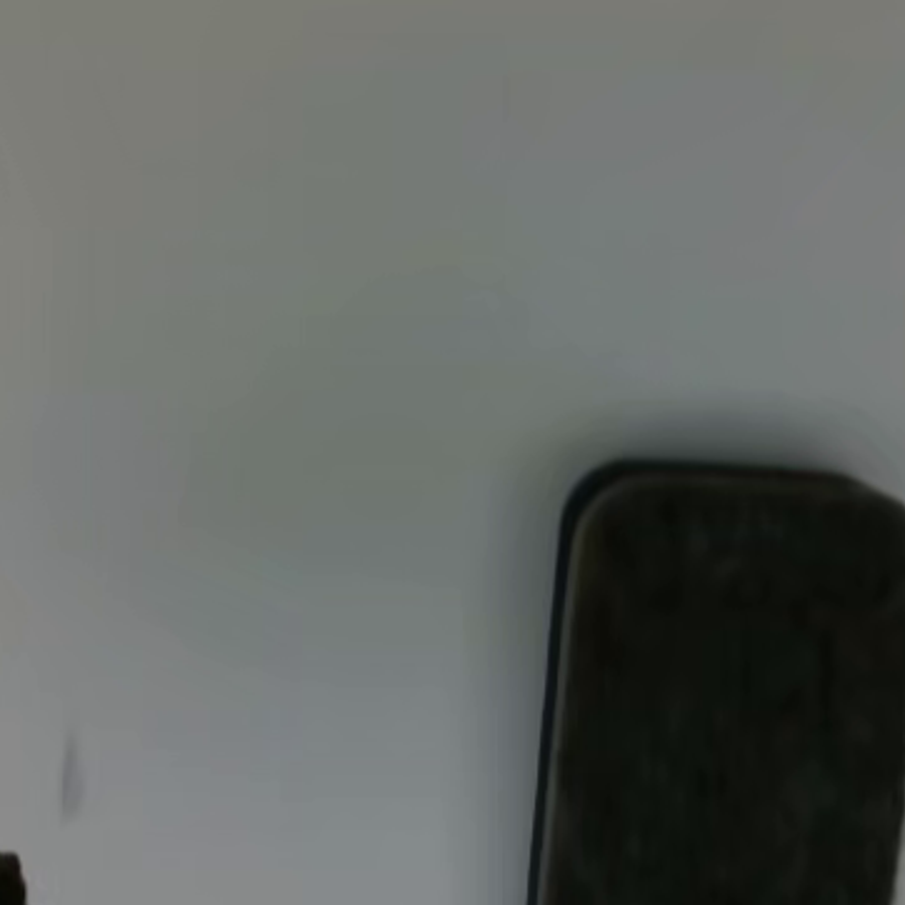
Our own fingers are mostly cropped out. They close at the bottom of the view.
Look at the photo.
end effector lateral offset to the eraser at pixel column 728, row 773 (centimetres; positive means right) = +3
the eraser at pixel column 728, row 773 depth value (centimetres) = 21
